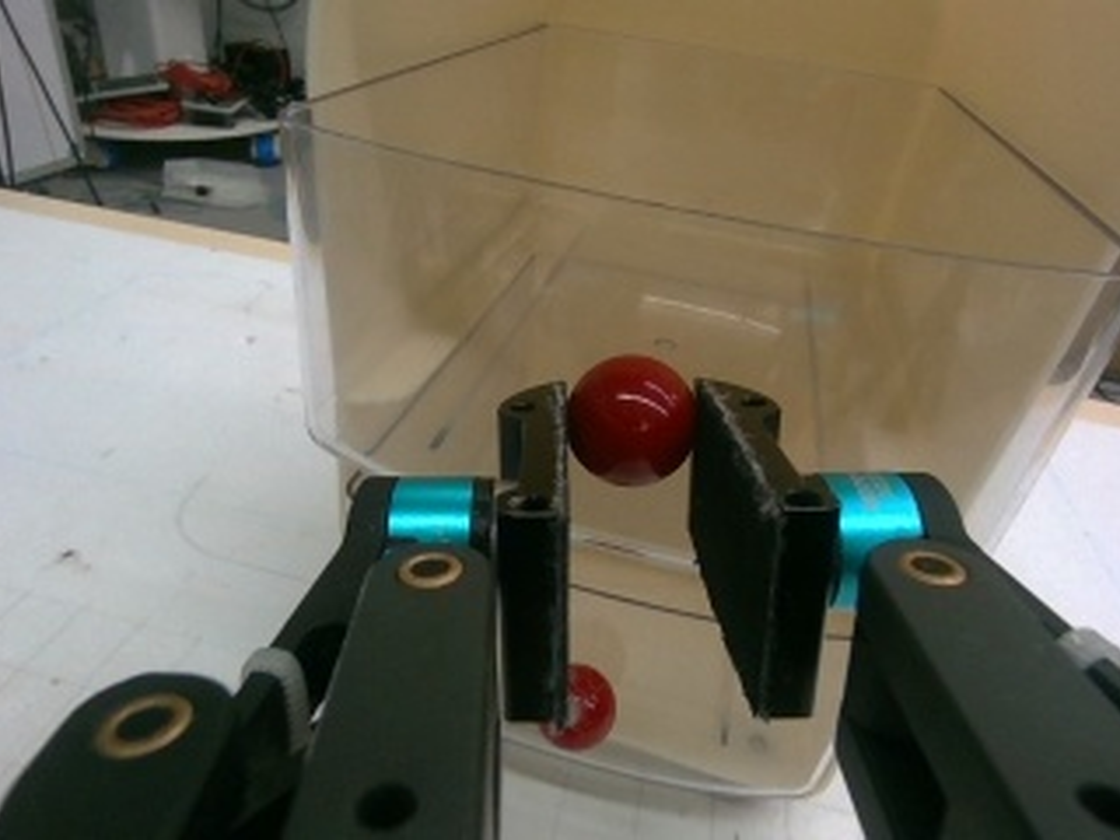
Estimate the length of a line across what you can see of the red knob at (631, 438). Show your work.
True span ≈ 2.0 cm
Edges: (631, 355), (631, 484)
Span in pixels = 484 - 355 = 129 px
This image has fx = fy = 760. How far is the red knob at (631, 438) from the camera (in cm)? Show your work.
Depth = focal length * true span / span in pixels = 760 * 2.0 / 129 = 11.8 cm
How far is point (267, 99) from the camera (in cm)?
284.9
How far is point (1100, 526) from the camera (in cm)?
32.4
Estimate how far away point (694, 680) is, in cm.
16.9
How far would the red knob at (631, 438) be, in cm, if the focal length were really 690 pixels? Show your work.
Depth = focal length * true span / span in pixels = 690 * 2.0 / 129 = 10.7 cm
